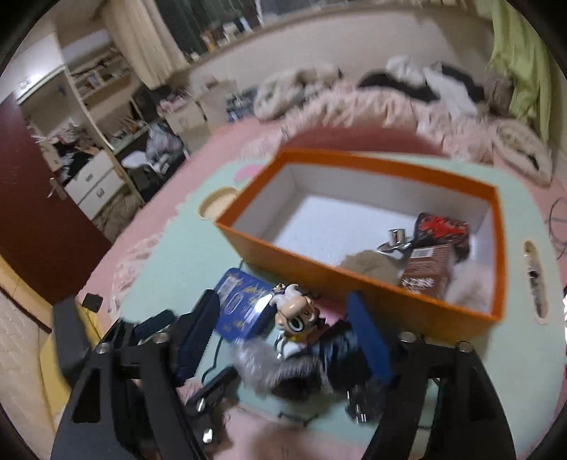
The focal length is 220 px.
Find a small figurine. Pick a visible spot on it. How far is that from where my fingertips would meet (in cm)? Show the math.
Where the fingertips would meet: at (284, 297), depth ≈ 12.9 cm
Small figurine: at (298, 318), depth ≈ 16.1 cm
Ahead = object depth - fingertip depth = 16.1 - 12.9 = 3.2 cm
Right of the fingertips ≈ 1.1 cm
Down from the fingertips ≈ 2.6 cm
Straight-line distance = √(ahead² + right² + down²) = √(3.2² + 1.1² + 2.6²) = 4.3 cm
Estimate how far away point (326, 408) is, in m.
0.13
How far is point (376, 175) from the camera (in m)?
0.21
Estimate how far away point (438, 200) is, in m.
0.18
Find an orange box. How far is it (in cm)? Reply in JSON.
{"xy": [314, 208], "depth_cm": 27.4}
